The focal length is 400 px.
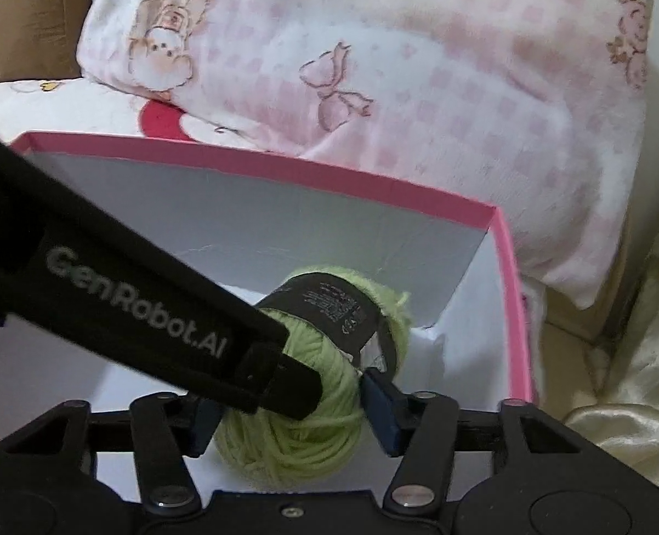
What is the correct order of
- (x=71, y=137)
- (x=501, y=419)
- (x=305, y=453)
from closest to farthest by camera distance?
(x=501, y=419) → (x=305, y=453) → (x=71, y=137)

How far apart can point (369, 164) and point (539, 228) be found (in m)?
0.140

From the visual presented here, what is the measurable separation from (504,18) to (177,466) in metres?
0.315

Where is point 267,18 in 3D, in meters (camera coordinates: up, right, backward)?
(0.222, -0.049, -0.312)

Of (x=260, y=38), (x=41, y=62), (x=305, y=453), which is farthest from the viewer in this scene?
(x=41, y=62)

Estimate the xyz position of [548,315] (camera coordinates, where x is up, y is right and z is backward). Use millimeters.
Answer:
(-71, 346, -574)

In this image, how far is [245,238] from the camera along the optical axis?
0.229 metres

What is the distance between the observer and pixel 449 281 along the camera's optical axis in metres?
0.221

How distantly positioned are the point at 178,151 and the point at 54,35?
44.2 cm

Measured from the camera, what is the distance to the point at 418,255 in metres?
0.213

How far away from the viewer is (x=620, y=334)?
0.503m

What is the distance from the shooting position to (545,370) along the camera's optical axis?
51.6 cm

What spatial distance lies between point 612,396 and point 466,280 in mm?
470

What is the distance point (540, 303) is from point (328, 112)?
0.239 metres

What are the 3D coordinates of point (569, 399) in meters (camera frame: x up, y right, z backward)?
(-0.181, 0.347, -0.487)

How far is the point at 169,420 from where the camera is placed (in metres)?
0.085

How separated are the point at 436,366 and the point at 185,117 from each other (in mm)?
344

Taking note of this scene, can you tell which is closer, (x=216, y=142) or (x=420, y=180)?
(x=420, y=180)

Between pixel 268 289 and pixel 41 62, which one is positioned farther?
pixel 41 62

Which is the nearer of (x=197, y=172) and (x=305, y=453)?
(x=305, y=453)

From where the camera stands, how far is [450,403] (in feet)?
0.301

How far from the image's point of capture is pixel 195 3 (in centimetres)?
32.9

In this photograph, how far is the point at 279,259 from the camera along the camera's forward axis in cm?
23.7
